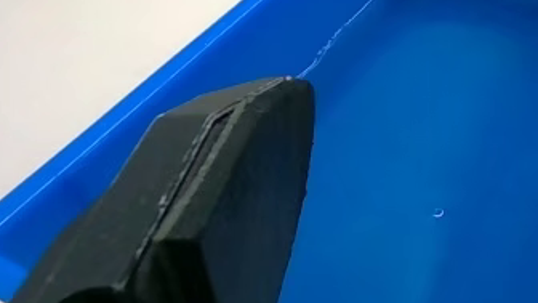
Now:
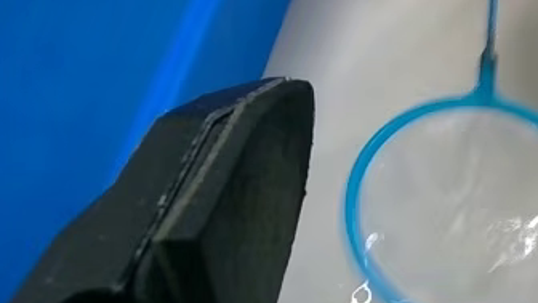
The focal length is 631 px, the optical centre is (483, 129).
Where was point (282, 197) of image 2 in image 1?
on the gripper
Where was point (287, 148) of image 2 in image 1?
on the gripper
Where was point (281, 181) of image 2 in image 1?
on the gripper
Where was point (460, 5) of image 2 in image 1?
out of view
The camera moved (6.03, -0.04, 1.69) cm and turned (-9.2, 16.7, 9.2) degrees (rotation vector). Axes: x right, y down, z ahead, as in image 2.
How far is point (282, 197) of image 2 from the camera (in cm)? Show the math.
In image 1: it moves with the camera, so can't triangulate
Depth by eye ≈ 8.2 cm
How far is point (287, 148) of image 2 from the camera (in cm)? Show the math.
In image 1: it moves with the camera, so can't triangulate
Depth by eye ≈ 8.4 cm
